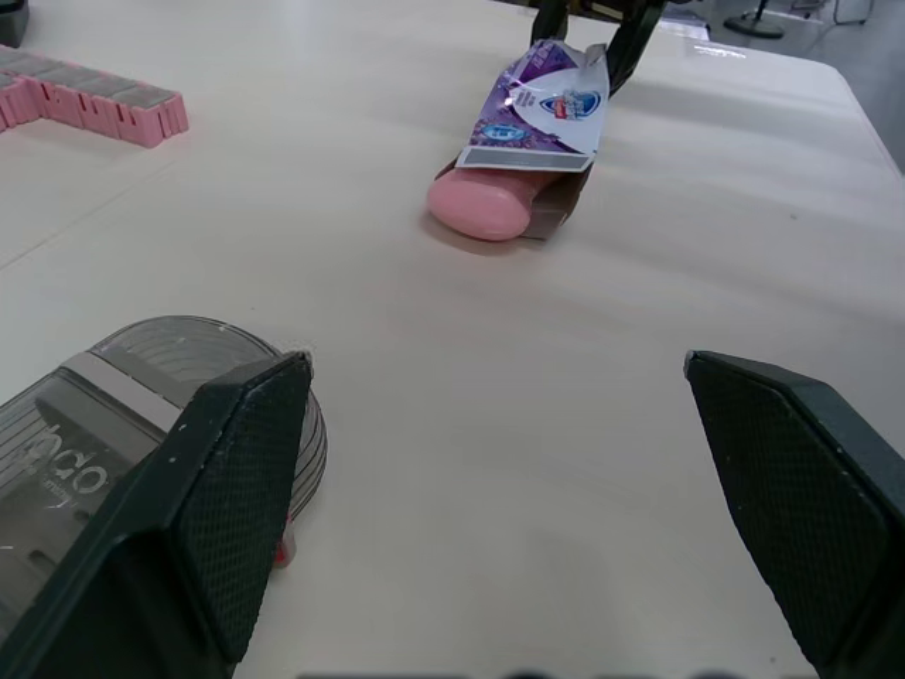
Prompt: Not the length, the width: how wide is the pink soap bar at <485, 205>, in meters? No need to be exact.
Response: 0.03 m

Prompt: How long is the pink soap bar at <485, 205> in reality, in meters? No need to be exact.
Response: 0.05 m

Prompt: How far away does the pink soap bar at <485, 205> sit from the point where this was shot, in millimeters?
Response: 241 mm

